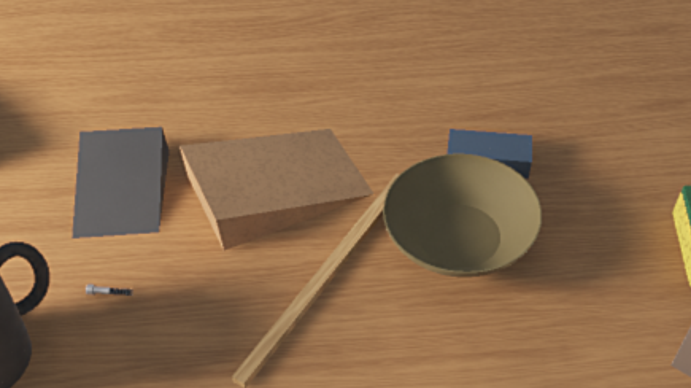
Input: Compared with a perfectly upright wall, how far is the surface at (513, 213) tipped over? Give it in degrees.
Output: About 50°.
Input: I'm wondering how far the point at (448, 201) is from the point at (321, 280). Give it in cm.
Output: About 11.9 cm.
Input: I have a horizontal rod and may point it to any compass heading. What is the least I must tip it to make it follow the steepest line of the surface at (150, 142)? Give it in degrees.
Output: About 17°.
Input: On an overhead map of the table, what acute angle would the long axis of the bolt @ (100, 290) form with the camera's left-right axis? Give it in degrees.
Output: About 7°.
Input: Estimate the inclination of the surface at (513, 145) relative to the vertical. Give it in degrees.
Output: About 90°.
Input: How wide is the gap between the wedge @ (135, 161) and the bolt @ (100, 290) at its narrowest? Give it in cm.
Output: About 4.8 cm.
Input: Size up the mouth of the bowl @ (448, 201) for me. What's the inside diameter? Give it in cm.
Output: About 11.1 cm.
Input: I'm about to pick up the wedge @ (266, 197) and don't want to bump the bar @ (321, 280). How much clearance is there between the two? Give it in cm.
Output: About 0.7 cm.
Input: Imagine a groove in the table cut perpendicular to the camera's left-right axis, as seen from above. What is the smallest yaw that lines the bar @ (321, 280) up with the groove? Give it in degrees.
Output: About 36°.
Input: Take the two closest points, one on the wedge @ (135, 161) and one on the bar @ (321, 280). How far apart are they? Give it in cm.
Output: About 12.6 cm.
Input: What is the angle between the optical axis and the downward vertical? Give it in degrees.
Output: About 43°.
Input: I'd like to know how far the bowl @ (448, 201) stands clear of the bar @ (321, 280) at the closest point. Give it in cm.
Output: About 1.9 cm.
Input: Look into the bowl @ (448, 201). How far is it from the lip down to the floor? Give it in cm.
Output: About 2.8 cm.
